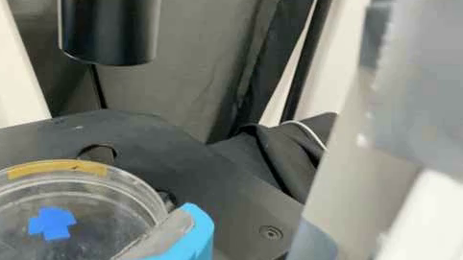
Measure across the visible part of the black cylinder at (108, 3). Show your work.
Actual size ≈ 4.4 cm
Edges: (59, 3), (159, 3)
Apparent size = 159 - 59 = 100 px
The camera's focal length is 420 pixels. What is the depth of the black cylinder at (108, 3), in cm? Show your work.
Depth = focal length × actual size / apparent size = 420 × 4.4 / 100 = 18.5 cm
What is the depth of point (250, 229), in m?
0.231
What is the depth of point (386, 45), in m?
0.075
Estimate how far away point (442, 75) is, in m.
0.066
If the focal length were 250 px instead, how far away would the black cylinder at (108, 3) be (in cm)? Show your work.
Depth = focal length × actual size / apparent size = 250 × 4.4 / 100 = 11.0 cm
